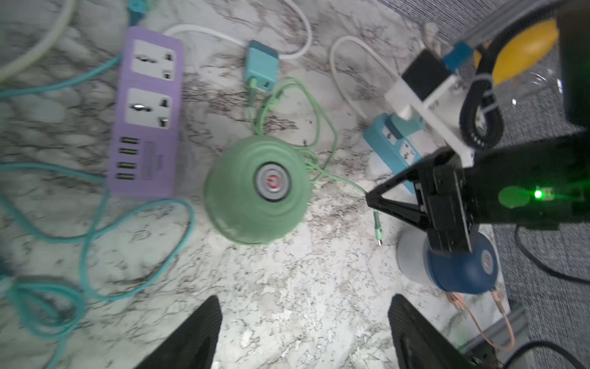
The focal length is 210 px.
**Report the longest visible dimension of the purple power strip seen at x=146, y=111.
a: 15.3 cm
b: 3.7 cm
c: 31.3 cm
d: 7.5 cm**
a

**Depth-wise, the mint green grinder seen at x=255, y=197 or the purple power strip seen at x=146, y=111: which comes first?
a: the mint green grinder
b: the purple power strip**
a

**What's the depth of the teal adapter seen at x=260, y=66 in this frame?
a: 51.1 cm
b: 13.3 cm
c: 26.1 cm**
c

